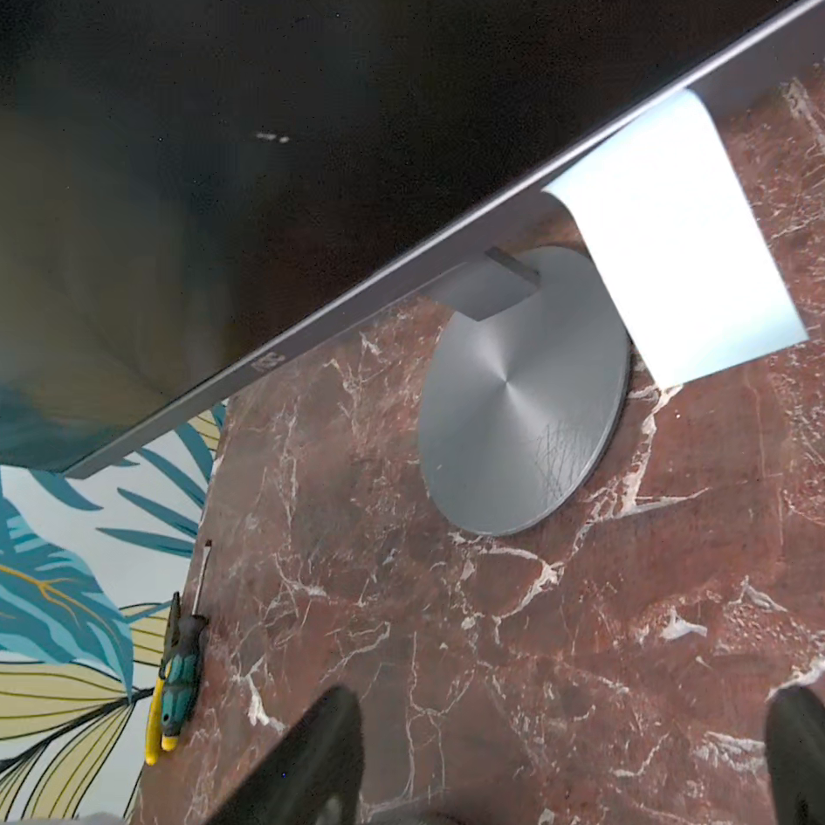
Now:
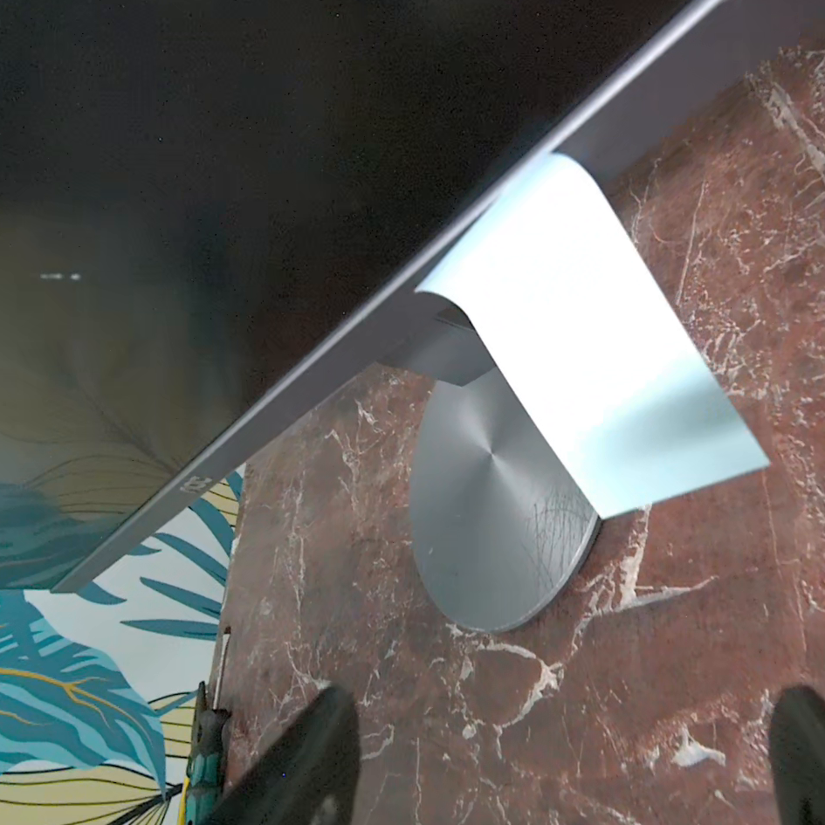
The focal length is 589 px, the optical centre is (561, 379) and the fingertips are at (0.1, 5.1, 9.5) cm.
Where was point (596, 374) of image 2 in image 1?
[687, 277]
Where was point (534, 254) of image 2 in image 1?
[649, 171]
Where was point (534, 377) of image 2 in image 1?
[627, 272]
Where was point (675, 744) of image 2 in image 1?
[663, 622]
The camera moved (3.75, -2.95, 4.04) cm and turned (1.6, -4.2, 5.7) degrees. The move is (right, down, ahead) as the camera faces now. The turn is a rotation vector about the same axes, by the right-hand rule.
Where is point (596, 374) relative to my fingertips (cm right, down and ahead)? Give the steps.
Match in image 1: (687, 277)
Lens distortion: small
Without the rotation = (687, 277) rotated by (-1.6, 4.2, -5.7) degrees = (722, 278)
Shift in x = 722 - 596 = 126 px
Pixels from centre = 722 - 561 = 161 px
Depth = (focal length × move right - pixels from centre × move ahead) / shift = (589 × 3.75 - 161 × 4.04) / 126 = (2208.75 - 650.44) / 126 = 1558.31 / 126 = 12.4 cm
Right of the camera = (x - centre x) × depth / focal length = (596 - 561) × 12.4 / 589 = 0.7 cm
Down from the camera = (y - centre y) × depth / focal length = (374 - 379) × 12.4 / 589 = -0.1 cm
Offset = (right, down, depth) - fingertips = (0.7, -0.1, 12.4) - (0.1, 5.1, 9.5) = (0.6, -5.2, 2.9) cm
Between the fingers? no
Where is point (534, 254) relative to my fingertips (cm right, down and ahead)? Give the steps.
Match in image 1: (649, 171)
Lens distortion: small
Without the rotation = (649, 171) rotated by (-1.6, 4.2, -5.7) degrees = (672, 177)
Shift in x = 672 - 534 = 138 px
Pixels from centre = 672 - 561 = 111 px
Depth = (focal length × move right - pixels from centre × move ahead) / shift = (589 × 3.75 - 111 × 4.04) / 138 = (2208.75 - 448.44) / 138 = 1760.31 / 138 = 12.8 cm
Right of the camera ≈ -0.6 cm
Down from the camera ≈ -2.5 cm
Offset = (right, down, depth) - fingertips = (-0.6, -2.5, 12.8) - (0.1, 5.1, 9.5) = (-0.7, -7.6, 3.3) cm
Between the fingers? no
